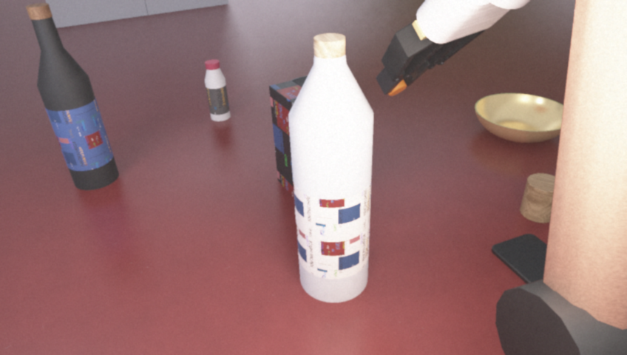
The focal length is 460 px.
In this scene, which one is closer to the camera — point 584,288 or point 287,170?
point 584,288

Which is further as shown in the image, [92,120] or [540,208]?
[92,120]

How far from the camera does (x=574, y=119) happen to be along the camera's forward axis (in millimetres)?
263

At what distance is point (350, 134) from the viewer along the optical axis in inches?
17.42

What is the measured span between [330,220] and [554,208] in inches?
9.53

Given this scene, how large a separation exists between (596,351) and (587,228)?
77 millimetres

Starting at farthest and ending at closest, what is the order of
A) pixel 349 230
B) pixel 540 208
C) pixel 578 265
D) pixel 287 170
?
1. pixel 287 170
2. pixel 540 208
3. pixel 349 230
4. pixel 578 265

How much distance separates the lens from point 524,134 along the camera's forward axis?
828 millimetres

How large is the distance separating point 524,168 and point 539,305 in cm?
55.8

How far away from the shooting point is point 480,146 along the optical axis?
0.876 m

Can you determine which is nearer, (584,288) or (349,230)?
(584,288)

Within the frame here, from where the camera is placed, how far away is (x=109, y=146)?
802 mm

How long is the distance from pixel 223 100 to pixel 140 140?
0.194 metres

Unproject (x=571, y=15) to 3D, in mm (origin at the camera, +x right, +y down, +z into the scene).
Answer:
(940, -589, 1667)

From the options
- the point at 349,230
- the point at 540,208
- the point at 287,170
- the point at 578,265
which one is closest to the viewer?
the point at 578,265

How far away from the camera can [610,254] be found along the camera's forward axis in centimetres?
27.0

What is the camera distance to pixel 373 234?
0.669 m

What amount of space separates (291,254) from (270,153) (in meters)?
0.294

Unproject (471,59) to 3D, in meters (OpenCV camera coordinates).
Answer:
(0.450, -0.336, 1.303)

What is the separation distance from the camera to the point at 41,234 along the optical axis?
0.697m

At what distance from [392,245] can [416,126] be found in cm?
38.6

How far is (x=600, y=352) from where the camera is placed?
0.280 metres

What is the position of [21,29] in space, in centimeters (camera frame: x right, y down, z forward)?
(-114.8, -58.0, 179.9)
